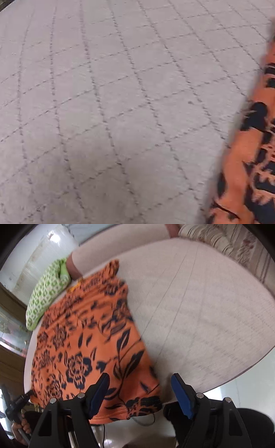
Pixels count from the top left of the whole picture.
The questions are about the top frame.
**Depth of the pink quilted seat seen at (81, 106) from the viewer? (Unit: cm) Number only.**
20.6

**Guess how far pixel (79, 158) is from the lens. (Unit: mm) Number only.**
179

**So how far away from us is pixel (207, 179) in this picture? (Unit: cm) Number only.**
15.2

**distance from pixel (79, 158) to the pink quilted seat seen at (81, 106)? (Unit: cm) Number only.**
4.6

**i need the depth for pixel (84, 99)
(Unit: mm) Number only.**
209

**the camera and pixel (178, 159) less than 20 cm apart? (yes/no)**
Yes.

